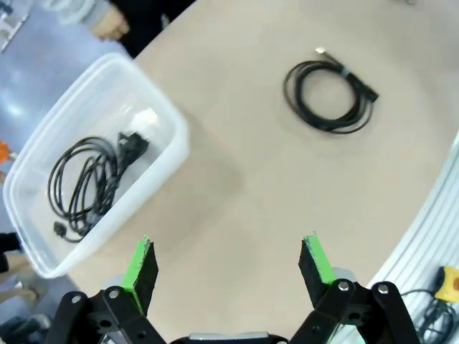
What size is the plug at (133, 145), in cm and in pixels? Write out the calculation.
Actual size ≈ 4.7 cm
Edges: (133, 132), (133, 162)
Size in pixels = 162 − 132 = 30 px
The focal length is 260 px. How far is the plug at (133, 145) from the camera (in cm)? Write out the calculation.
Depth = focal length × actual size / size in pixels = 260 × 4.7 / 30 = 40.7 cm
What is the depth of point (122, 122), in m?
0.441
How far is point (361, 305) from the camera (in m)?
0.087
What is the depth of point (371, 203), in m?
0.381
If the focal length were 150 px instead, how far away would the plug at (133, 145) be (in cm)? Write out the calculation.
Depth = focal length × actual size / size in pixels = 150 × 4.7 / 30 = 23.5 cm
